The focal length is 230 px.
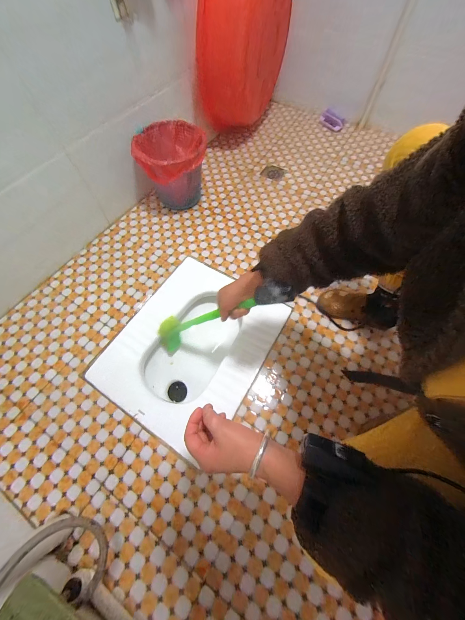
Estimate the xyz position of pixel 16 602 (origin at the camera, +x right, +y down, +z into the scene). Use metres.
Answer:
(-0.279, 0.378, 0.301)

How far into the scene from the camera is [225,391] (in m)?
0.672

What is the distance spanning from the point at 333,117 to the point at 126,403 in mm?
1568

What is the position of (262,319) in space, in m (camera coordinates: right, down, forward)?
(0.097, 0.031, 0.758)

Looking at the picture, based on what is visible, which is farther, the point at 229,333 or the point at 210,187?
the point at 210,187

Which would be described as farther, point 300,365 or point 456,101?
point 456,101

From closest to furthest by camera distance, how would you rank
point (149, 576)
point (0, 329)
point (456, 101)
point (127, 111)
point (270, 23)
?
point (149, 576), point (0, 329), point (127, 111), point (270, 23), point (456, 101)

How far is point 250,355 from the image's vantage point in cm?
71.4

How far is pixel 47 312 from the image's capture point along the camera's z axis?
0.785 meters

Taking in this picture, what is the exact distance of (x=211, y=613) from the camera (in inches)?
19.06

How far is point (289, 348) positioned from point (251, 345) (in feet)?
0.389

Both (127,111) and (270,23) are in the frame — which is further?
(270,23)

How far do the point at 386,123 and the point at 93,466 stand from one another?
78.59 inches

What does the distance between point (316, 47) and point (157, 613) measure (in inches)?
84.81

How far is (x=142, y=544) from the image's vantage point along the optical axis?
526 mm

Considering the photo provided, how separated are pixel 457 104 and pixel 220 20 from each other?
1.197 metres

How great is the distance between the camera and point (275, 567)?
510 millimetres

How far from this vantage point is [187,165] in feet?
2.656

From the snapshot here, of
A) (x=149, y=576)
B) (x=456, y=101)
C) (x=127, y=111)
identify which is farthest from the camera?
(x=456, y=101)

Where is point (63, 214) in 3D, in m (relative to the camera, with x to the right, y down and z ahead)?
(-0.610, -0.344, 0.843)

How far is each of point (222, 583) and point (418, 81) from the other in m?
1.976

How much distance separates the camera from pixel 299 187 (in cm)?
104.4

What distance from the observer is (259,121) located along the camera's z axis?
1.215 meters
